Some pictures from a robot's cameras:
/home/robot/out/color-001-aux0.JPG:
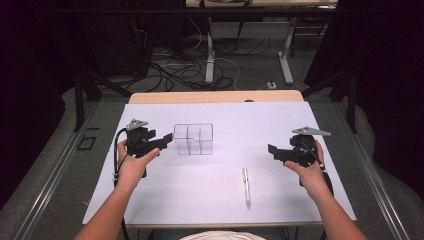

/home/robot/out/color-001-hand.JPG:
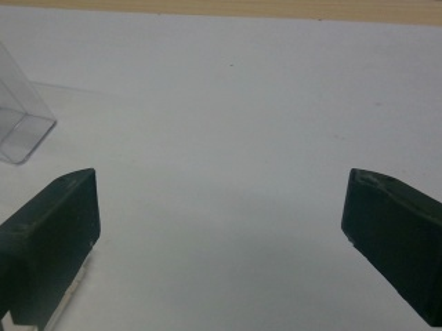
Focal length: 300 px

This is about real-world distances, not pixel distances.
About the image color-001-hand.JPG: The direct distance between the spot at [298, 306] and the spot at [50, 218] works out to 0.155 m.
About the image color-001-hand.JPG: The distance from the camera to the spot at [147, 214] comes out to 0.218 m.
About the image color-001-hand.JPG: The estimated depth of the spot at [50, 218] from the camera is 0.065 m.
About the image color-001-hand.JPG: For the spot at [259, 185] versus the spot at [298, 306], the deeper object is the spot at [259, 185].
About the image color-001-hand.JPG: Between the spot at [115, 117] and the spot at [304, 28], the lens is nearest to the spot at [115, 117].
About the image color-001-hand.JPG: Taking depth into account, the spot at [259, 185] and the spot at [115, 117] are 0.152 m apart.
